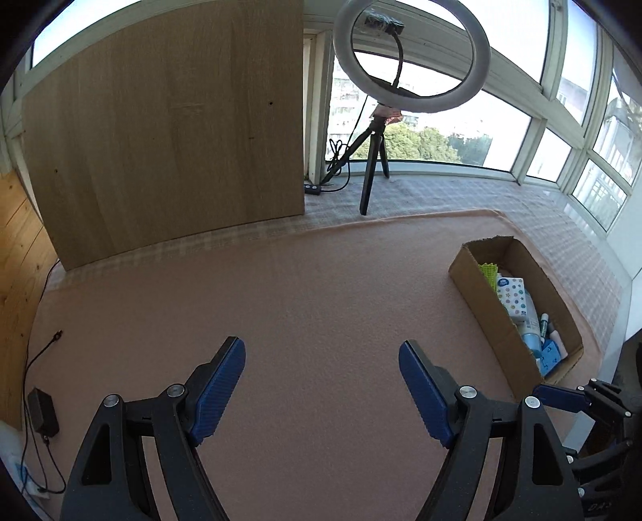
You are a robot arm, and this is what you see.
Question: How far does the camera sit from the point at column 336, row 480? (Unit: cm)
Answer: Looks like 18.7 centimeters.

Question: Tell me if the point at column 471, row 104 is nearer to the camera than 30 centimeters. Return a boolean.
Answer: false

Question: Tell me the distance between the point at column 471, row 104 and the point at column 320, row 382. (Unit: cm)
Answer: roughly 82.9 centimeters

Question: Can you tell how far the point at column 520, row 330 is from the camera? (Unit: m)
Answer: About 0.283 meters from the camera.

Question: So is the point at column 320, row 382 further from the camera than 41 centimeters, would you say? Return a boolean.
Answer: false

